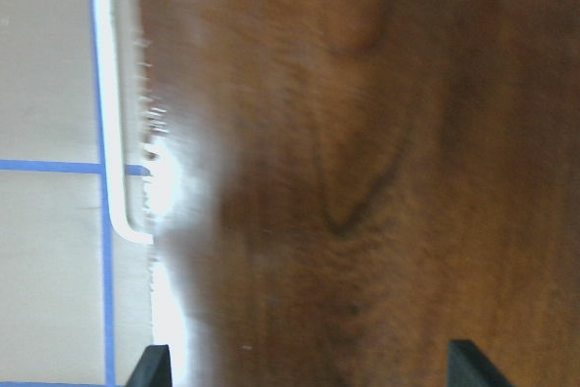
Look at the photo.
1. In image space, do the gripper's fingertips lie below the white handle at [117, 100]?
yes
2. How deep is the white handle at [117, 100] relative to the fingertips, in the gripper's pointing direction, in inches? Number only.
11.3
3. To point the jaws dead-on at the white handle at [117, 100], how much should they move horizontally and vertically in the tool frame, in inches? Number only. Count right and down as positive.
[-6.4, -4.4]
